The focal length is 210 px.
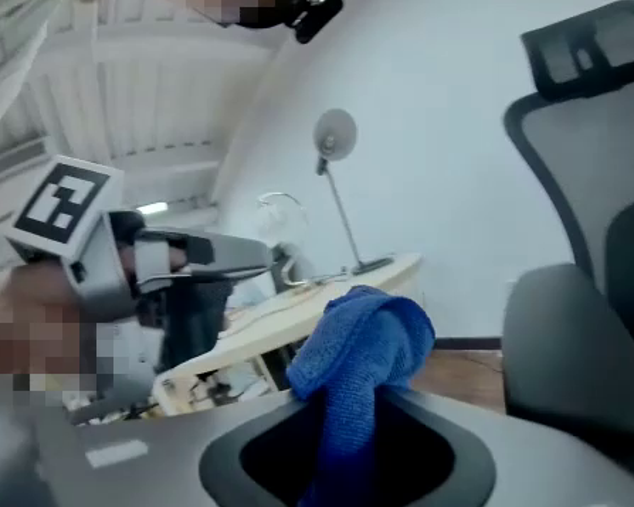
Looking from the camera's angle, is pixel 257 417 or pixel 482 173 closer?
pixel 257 417

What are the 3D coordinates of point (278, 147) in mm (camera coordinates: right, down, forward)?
(-336, -885, 1767)

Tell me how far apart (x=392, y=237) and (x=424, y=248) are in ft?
0.651

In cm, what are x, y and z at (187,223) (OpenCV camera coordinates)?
(-204.8, -51.8, 328.3)

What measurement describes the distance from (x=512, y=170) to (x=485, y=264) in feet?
1.373

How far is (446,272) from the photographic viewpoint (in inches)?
36.69

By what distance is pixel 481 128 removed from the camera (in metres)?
0.669

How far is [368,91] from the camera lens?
102.8cm

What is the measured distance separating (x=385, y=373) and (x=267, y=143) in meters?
2.138

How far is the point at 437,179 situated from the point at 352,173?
51.5cm

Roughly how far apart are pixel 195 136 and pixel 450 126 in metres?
2.630

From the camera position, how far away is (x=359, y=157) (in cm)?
117.8

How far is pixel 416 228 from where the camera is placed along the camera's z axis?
3.324 feet

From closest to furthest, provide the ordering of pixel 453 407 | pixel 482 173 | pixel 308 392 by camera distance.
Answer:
1. pixel 453 407
2. pixel 308 392
3. pixel 482 173

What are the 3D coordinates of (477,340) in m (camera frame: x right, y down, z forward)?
(0.796, 0.424, 0.824)

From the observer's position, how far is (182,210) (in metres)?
3.296

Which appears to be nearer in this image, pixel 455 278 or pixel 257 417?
pixel 257 417

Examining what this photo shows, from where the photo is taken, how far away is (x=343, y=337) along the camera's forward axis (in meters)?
0.086

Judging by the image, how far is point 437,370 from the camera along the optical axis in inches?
34.75

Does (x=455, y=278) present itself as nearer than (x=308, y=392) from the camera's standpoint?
No

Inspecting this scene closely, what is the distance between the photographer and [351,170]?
124.5 centimetres

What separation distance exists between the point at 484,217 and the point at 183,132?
9.466 feet

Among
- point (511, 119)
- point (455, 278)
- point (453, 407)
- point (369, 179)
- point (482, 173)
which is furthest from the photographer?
point (369, 179)
